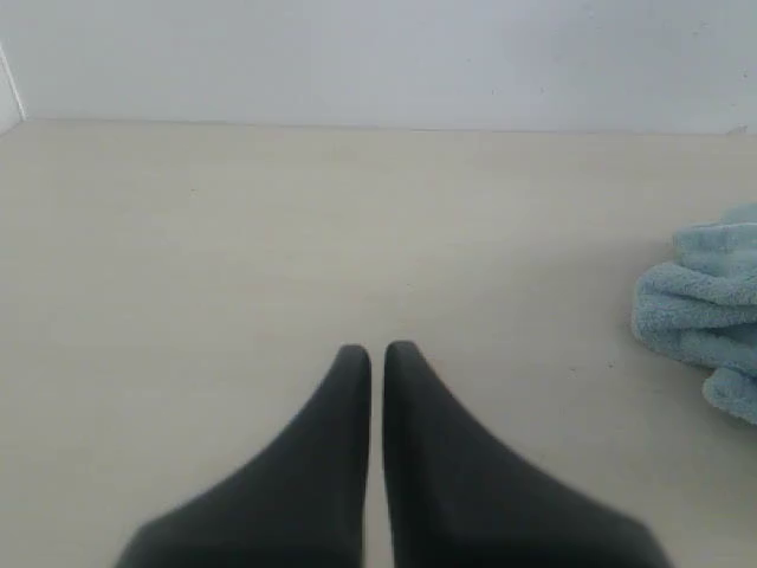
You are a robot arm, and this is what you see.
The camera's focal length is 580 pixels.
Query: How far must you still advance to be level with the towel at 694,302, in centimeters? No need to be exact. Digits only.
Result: 21
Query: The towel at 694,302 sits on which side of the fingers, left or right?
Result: right
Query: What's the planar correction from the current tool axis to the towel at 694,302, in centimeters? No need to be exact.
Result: right: 18; down: 7
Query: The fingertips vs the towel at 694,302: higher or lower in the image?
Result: lower
